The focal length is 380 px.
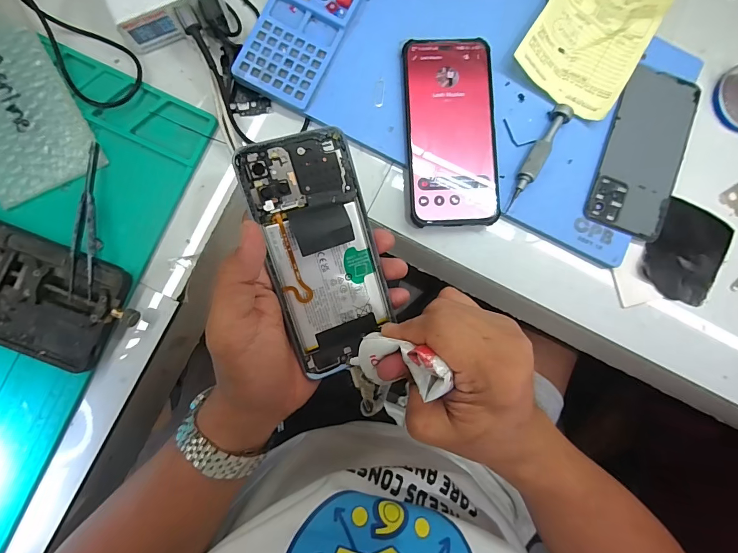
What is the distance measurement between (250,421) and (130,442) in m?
0.208

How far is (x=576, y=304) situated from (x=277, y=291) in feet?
0.893

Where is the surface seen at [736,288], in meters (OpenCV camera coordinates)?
(0.346, 0.011, 0.359)

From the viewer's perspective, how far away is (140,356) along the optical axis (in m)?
0.323

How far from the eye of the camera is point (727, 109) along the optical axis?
0.373 metres

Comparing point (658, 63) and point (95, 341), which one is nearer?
point (95, 341)

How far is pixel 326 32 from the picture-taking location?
1.100ft

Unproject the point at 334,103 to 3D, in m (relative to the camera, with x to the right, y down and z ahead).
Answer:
(-0.031, -0.153, 0.336)

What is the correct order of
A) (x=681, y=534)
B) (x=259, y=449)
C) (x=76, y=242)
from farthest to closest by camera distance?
(x=681, y=534)
(x=76, y=242)
(x=259, y=449)

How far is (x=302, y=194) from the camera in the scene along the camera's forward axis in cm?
25.2

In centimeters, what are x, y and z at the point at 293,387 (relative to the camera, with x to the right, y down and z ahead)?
(-5.2, 7.6, 26.0)

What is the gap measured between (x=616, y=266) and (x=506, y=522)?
10.12 inches

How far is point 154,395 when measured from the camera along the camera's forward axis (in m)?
0.378

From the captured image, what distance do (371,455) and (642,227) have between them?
332mm

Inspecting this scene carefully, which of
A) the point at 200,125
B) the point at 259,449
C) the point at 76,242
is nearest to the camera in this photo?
the point at 259,449

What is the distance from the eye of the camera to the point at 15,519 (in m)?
0.304

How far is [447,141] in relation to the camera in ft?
1.106

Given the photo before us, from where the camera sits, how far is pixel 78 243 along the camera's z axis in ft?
1.001

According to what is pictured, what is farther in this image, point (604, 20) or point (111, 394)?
point (604, 20)

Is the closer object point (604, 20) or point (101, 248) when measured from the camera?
point (101, 248)

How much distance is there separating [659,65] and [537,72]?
12.8cm

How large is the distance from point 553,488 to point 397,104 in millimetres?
322

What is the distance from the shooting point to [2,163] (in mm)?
315
